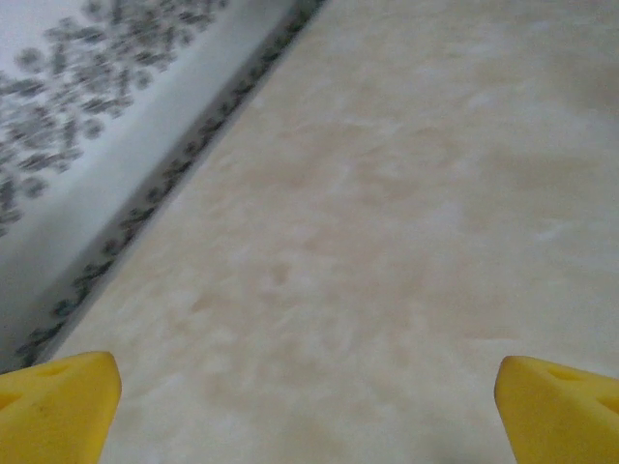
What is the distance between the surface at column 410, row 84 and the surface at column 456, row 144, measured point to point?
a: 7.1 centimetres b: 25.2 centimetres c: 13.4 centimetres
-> a
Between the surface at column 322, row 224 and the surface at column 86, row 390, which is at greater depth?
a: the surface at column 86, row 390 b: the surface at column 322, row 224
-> b
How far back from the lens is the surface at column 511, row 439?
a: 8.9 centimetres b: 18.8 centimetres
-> a
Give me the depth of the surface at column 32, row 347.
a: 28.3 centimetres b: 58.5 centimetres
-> a
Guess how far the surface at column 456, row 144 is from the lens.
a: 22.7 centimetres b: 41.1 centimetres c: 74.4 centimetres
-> a
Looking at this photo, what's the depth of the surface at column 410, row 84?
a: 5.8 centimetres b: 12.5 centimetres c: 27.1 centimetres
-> c
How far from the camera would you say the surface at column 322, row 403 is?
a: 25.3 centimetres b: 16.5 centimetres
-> b
